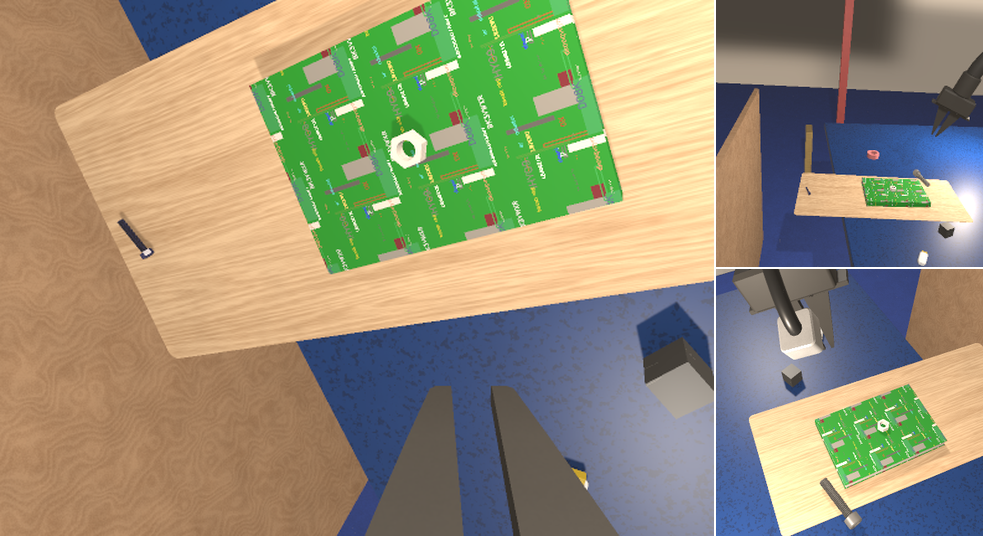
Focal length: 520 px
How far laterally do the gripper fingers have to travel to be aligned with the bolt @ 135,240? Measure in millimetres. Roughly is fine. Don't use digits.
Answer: left two hundred fifty-two millimetres
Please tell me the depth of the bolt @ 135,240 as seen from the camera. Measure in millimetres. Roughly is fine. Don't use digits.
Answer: four hundred forty-three millimetres
